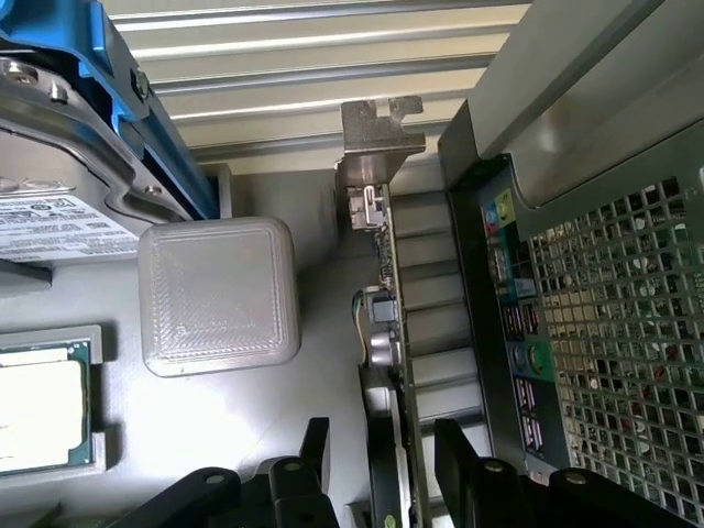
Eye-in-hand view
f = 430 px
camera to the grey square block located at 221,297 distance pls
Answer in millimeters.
Roughly 79 mm from the viewpoint.
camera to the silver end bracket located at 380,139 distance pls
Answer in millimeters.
Roughly 102 mm from the viewpoint.
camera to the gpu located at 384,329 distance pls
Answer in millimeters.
Roughly 142 mm from the viewpoint.
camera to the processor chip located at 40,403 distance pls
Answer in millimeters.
Roughly 186 mm from the viewpoint.
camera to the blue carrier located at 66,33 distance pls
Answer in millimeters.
Roughly 74 mm from the viewpoint.
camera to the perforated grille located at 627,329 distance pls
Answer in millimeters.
Roughly 132 mm from the viewpoint.
